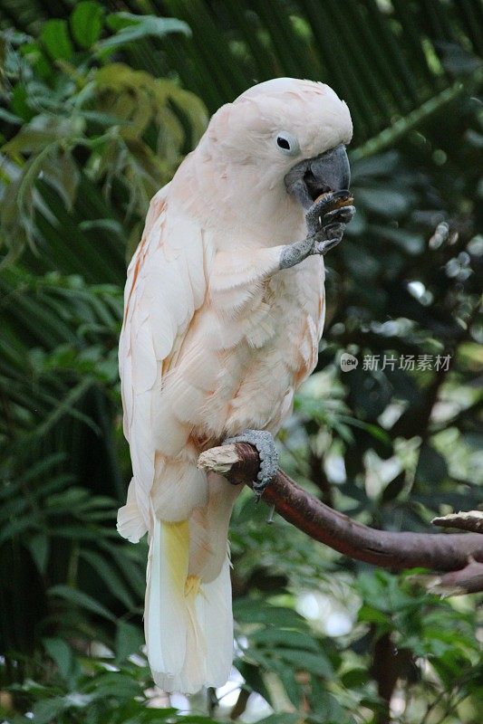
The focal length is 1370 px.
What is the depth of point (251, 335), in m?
1.021
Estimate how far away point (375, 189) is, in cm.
145.5
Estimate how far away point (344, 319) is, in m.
1.569
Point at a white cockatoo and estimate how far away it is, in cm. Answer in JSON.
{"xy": [222, 345], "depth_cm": 102.0}
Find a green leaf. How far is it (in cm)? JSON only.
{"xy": [140, 28], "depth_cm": 116.4}
